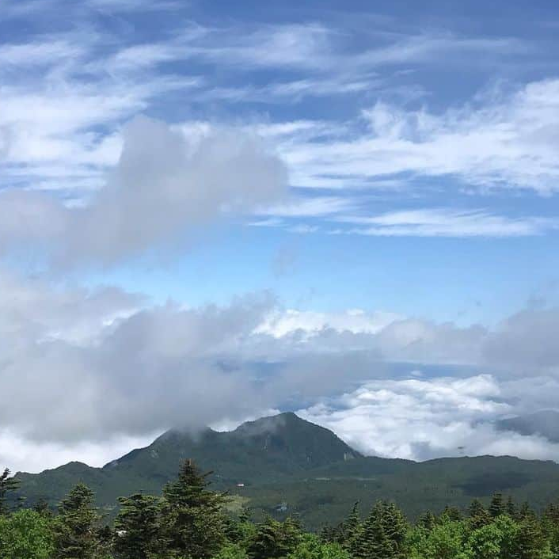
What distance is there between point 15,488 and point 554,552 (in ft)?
204

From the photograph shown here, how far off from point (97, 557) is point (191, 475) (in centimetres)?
1466

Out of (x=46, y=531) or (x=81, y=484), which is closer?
(x=46, y=531)

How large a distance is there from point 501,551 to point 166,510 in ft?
117

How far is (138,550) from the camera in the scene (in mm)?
68236

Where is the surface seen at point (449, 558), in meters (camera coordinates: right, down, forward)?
(17.91, 29.41, 69.95)

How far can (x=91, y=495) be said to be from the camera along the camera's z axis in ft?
237

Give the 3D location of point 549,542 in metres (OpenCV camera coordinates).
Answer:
(30.72, 30.02, 75.26)

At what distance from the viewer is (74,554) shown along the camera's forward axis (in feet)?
196

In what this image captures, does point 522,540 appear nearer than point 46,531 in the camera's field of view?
No

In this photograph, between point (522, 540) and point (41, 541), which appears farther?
point (522, 540)

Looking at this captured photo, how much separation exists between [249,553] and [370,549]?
45.9ft

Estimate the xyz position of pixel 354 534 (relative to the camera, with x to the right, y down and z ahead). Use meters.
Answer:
(8.60, 29.12, 76.28)

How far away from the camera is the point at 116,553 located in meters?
70.3

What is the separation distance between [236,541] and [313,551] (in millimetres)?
11781

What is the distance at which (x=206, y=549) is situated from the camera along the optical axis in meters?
65.2

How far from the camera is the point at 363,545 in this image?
238 ft

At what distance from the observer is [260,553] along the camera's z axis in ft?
219

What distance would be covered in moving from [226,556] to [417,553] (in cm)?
2579

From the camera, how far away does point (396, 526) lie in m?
75.6

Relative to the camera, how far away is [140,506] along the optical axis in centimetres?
6932
